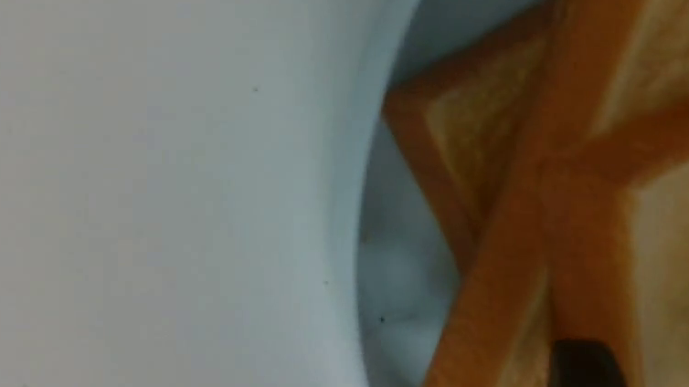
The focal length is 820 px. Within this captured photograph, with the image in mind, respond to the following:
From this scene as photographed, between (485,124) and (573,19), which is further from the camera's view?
(485,124)

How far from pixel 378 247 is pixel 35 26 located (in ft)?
0.25

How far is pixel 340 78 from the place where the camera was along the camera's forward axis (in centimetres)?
16.2

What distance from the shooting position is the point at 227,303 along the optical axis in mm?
162

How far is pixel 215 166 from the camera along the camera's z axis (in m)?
0.15

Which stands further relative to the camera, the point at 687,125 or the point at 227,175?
the point at 227,175

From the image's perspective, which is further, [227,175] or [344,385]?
[344,385]

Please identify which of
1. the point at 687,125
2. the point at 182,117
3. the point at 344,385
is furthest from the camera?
the point at 344,385

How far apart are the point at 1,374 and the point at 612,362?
3.90 inches

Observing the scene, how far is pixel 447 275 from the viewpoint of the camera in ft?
0.59

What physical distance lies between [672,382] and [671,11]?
0.06 metres

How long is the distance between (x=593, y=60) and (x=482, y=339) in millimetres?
49

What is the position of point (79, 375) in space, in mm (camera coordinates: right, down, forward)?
(-46, 32, 150)

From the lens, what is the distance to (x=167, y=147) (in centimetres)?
14.8

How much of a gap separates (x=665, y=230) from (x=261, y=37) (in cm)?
7.8

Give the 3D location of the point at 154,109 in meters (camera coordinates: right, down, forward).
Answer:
(-0.032, -0.014, 0.145)

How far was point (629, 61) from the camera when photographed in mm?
127

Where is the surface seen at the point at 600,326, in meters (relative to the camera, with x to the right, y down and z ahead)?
(0.039, 0.020, 0.123)

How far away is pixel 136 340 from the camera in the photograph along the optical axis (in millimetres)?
154

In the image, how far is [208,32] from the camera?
0.15m

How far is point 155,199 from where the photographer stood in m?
0.15

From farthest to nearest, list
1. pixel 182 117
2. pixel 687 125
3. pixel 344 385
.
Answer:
pixel 344 385 → pixel 182 117 → pixel 687 125
